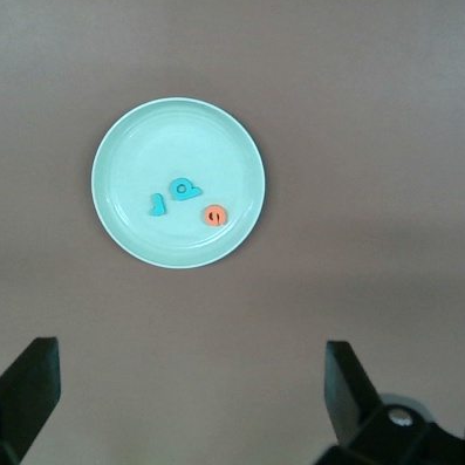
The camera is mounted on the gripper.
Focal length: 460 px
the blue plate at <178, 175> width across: 197mm
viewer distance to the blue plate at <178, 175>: 536mm
